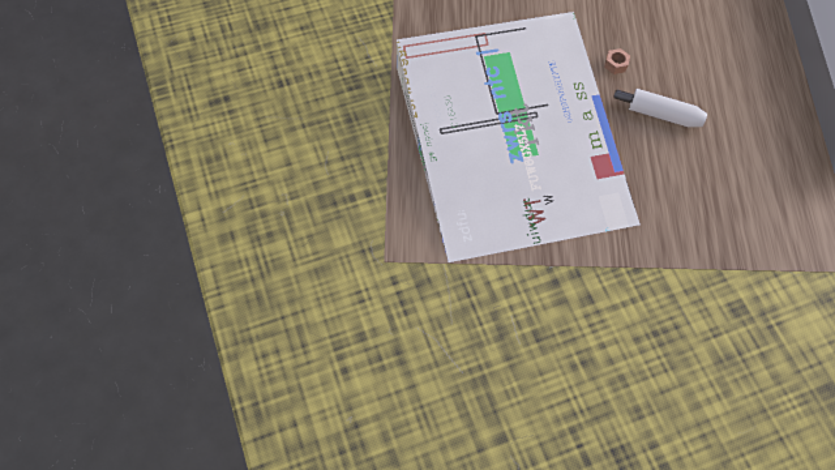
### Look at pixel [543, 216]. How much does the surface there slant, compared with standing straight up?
about 80 deg

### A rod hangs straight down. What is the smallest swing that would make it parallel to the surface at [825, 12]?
about 90 deg

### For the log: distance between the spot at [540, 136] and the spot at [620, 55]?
about 8.2 cm

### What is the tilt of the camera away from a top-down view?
about 26 deg

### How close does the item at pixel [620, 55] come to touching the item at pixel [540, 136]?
about 1.6 cm

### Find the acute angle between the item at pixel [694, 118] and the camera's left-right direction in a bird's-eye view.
about 20 deg

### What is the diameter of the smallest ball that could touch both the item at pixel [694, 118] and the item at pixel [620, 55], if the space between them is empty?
about 1.6 cm

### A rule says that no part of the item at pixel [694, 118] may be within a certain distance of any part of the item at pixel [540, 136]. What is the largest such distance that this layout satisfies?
about 1.1 cm

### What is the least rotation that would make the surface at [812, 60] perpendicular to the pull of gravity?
about 90 deg

